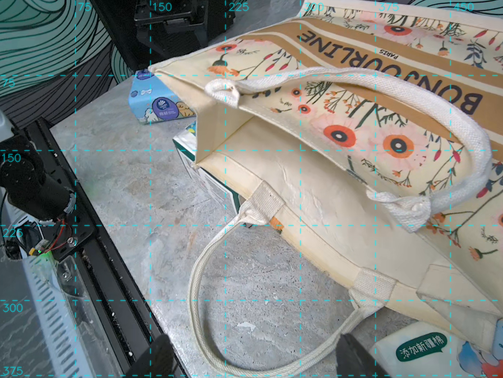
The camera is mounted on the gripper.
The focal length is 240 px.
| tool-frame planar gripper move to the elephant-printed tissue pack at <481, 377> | 19 centimeters right / 12 centimeters down |
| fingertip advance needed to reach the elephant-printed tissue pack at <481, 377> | 6 centimeters |
